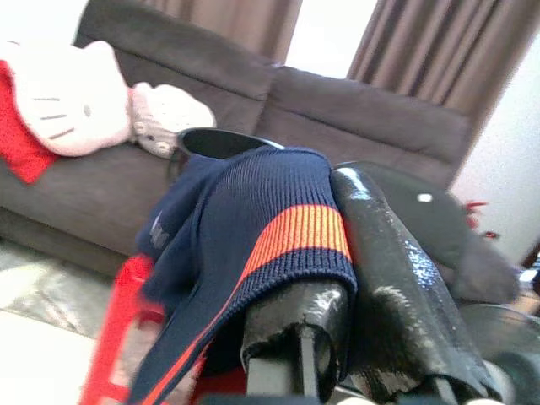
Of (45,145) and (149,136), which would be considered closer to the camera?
(45,145)

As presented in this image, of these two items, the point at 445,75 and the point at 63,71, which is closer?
the point at 63,71

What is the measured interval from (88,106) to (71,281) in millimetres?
567

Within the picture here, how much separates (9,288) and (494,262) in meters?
1.410

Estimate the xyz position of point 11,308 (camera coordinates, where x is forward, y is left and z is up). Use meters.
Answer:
(0.965, 0.737, -0.312)

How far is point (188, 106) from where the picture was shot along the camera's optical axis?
1151 mm

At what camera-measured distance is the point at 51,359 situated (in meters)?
0.879

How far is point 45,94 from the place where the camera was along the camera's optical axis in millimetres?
886

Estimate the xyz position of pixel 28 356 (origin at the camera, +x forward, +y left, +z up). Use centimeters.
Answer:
(87.1, 62.2, -40.4)

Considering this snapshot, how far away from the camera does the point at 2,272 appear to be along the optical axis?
3.477 ft

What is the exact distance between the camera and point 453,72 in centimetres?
148.7

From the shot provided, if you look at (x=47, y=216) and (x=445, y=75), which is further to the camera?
(x=445, y=75)

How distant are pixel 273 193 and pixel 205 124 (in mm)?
1125

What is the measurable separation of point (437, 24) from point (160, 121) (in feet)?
3.905

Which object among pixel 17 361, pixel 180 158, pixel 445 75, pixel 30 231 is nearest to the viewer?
pixel 180 158

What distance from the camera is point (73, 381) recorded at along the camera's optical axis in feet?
2.793

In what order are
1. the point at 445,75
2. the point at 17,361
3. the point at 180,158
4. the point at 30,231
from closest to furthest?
the point at 180,158 < the point at 17,361 < the point at 30,231 < the point at 445,75

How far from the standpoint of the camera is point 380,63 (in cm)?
150.3

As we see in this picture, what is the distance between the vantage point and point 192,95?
131.3 centimetres

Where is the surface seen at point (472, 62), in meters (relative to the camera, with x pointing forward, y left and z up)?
(1.467, -0.856, 0.583)

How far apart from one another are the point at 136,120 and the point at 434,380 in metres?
1.190

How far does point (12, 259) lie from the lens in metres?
1.118

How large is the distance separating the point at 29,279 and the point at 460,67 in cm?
182.2
